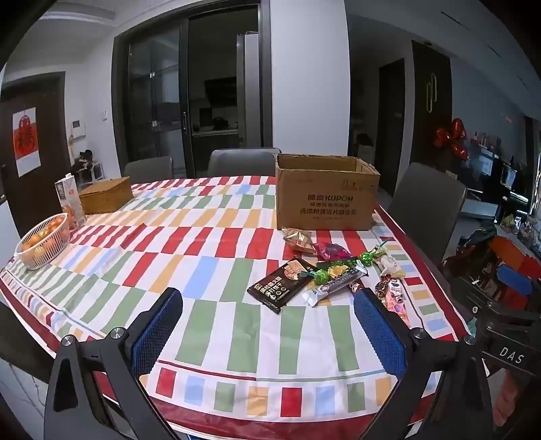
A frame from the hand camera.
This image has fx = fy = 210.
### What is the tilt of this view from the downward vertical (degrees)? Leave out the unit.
62

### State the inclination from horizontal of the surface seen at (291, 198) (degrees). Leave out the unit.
87

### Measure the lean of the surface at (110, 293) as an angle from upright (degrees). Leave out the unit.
90

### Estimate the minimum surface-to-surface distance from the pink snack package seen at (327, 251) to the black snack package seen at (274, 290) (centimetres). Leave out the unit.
2.0

